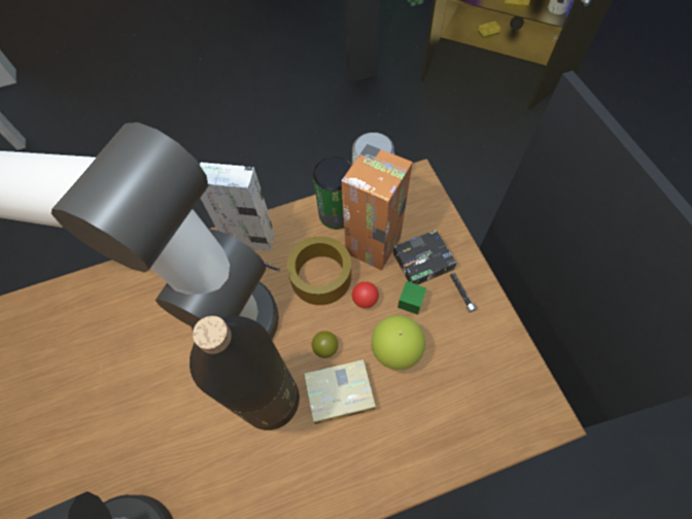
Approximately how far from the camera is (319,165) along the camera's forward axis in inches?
28.60

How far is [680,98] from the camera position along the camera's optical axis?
2.15 meters

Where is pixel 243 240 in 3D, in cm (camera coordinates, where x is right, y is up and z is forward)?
(-17.2, 3.2, 77.3)

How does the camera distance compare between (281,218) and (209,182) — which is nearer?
(209,182)

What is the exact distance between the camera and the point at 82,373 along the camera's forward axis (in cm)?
70.8

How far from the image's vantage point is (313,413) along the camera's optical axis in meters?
0.65

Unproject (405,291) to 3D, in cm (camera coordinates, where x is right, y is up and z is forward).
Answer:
(9.1, -5.0, 72.0)

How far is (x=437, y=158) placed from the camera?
6.652ft

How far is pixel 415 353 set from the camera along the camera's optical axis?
0.65 m

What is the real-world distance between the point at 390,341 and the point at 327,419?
0.466 feet

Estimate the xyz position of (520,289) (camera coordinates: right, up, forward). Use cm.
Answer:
(46.0, -8.0, 123.7)

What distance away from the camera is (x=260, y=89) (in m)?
2.25

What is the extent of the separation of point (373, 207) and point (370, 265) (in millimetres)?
174

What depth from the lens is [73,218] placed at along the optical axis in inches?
15.97

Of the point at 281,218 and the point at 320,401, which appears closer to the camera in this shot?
the point at 320,401

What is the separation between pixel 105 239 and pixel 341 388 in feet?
1.25

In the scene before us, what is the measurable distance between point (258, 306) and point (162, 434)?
0.748 ft

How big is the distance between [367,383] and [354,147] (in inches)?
14.33

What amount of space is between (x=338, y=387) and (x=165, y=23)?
2.54 metres

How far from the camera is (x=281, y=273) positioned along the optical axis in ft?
2.55
